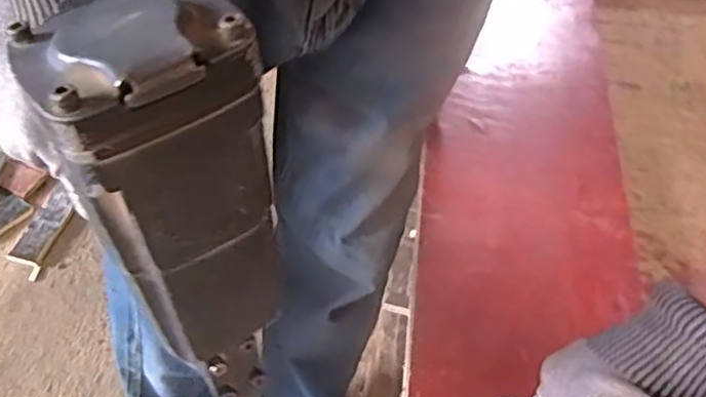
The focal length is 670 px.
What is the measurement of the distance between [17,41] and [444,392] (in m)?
0.318

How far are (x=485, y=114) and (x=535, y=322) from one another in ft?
0.679

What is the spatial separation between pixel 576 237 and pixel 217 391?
29.9cm

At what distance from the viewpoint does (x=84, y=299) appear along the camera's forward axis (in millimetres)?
1181

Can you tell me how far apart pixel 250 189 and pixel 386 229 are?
0.416 meters

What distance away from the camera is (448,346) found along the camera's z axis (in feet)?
1.470

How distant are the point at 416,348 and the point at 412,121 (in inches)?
7.79

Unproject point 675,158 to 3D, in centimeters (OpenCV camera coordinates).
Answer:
(26.0, -3.1, 61.2)

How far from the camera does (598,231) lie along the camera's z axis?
531 mm

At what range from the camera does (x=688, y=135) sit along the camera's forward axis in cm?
63.0

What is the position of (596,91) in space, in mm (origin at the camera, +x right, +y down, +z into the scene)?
(208, -92, 646)

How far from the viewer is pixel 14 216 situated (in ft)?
4.210

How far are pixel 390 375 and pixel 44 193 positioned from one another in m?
0.800

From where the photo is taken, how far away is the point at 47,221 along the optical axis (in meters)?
1.263

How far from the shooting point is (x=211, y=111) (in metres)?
0.216

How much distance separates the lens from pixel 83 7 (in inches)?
9.72

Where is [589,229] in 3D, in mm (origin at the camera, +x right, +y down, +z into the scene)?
(169, 25, 531)

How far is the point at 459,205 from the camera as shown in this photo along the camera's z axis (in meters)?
0.540
